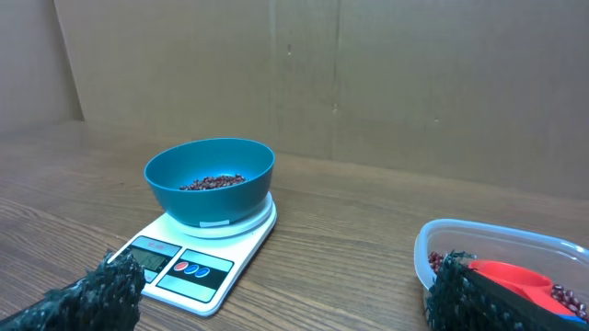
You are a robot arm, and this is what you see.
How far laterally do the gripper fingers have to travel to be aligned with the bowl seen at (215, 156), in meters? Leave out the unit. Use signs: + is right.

-0.123

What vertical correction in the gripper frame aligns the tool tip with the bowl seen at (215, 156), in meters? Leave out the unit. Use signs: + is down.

0.115

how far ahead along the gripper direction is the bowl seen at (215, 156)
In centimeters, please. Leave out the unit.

36.3

